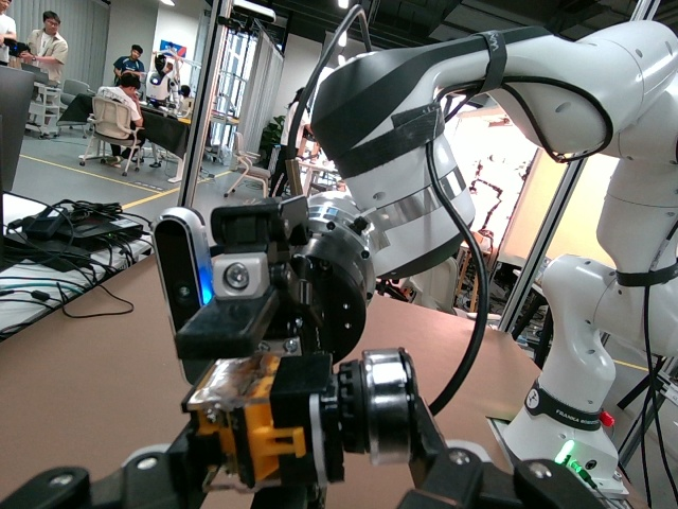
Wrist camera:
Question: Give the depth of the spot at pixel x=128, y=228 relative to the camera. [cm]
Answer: It's roughly 121.4 centimeters from the lens.

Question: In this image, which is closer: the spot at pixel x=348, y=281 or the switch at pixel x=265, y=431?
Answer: Should be the switch at pixel x=265, y=431.

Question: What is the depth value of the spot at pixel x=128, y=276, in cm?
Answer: Approximately 105.8 centimeters.

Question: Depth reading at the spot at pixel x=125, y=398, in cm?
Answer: I'd estimate 65.3 centimeters.

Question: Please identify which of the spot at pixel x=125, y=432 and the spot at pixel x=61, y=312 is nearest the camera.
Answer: The spot at pixel x=125, y=432 is nearer the lens.

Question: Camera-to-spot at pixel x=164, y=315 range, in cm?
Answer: Somewhere near 92.8 centimeters.

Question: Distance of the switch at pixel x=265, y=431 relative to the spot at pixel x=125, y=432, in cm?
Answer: I get 59.0 centimeters.

